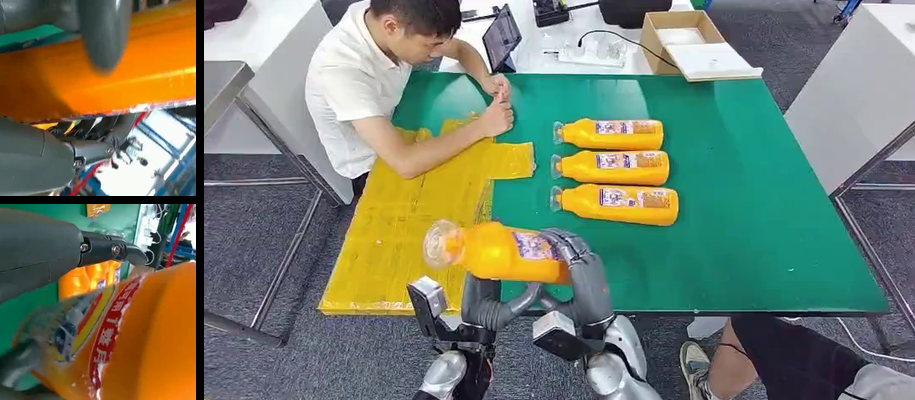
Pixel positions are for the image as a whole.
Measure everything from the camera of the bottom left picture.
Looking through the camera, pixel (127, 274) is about 93 cm away.
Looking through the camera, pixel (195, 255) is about 208 cm away.
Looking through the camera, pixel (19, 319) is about 35 cm away.
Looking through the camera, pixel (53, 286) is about 42 cm away.
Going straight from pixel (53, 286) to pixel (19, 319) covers 11 cm.
